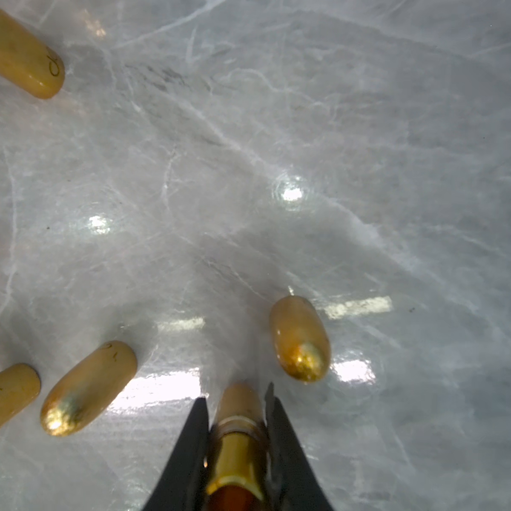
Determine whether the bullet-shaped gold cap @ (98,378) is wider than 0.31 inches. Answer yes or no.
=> yes
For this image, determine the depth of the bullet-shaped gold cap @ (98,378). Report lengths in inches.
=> 4.1 inches
